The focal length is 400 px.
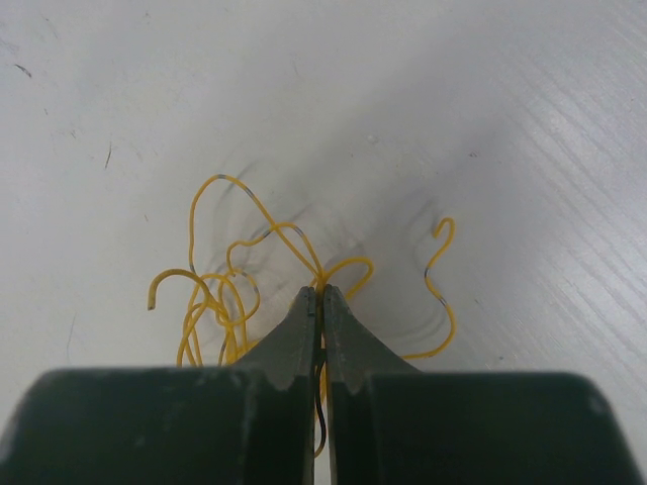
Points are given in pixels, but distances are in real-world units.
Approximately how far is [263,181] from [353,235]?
44 millimetres

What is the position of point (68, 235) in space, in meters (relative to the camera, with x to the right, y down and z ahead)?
(-0.140, -0.007, 0.214)

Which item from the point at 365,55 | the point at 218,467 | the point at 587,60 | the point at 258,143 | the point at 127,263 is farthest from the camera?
the point at 127,263

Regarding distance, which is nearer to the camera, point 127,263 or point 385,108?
point 385,108

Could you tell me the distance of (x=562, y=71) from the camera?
0.119 m

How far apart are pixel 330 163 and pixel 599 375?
12.0cm

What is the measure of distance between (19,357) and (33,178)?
121 millimetres

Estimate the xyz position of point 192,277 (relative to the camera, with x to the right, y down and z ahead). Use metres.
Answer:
(-0.063, 0.014, 0.188)

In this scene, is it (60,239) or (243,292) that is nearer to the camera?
(243,292)

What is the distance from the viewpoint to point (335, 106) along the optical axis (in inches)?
5.78

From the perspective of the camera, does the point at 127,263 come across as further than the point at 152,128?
Yes

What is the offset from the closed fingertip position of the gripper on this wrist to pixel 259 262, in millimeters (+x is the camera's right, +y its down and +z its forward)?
(-27, -11, 23)

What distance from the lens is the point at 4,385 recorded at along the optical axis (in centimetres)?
26.6

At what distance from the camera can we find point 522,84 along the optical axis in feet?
0.405

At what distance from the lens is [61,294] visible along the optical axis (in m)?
0.225

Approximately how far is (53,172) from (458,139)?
205 millimetres

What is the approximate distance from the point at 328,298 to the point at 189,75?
4.50 inches

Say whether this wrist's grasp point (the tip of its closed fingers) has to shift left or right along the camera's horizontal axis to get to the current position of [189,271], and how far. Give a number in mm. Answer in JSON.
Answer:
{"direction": "left", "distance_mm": 63}

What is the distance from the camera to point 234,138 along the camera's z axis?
6.49 inches

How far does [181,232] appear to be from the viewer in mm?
185

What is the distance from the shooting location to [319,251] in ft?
0.526

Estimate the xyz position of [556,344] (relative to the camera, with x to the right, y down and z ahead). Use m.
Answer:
(0.080, 0.033, 0.135)

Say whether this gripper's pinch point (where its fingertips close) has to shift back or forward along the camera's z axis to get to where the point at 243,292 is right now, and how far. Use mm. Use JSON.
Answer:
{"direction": "forward", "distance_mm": 29}

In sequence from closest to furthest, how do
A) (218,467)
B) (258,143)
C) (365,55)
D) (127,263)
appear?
(218,467) → (365,55) → (258,143) → (127,263)

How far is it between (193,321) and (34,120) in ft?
0.451

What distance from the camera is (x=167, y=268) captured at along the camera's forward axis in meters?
0.192

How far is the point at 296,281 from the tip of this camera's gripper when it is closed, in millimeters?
21
